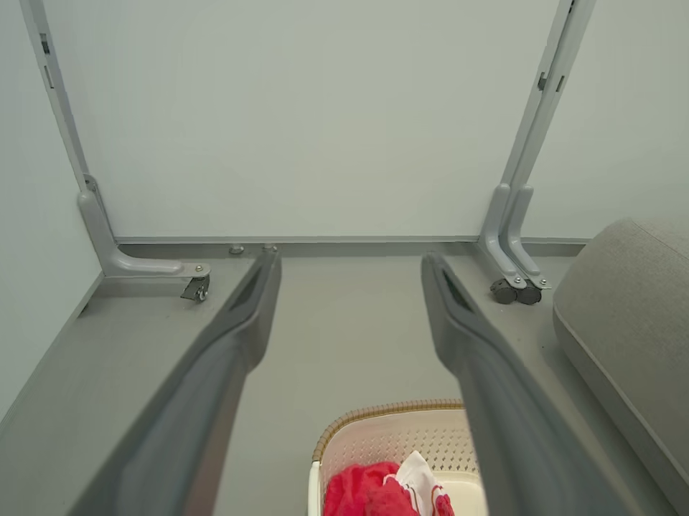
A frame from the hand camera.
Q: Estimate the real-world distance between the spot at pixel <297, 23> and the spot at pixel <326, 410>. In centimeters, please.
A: I'd say 69.1 centimeters.
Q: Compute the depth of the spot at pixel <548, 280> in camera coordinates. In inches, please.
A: Around 37.5 inches.
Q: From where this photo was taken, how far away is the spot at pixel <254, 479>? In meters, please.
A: It's roughly 0.514 meters from the lens.
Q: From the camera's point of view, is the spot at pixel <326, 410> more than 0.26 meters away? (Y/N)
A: Y
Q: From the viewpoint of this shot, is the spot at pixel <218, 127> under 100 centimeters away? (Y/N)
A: Y
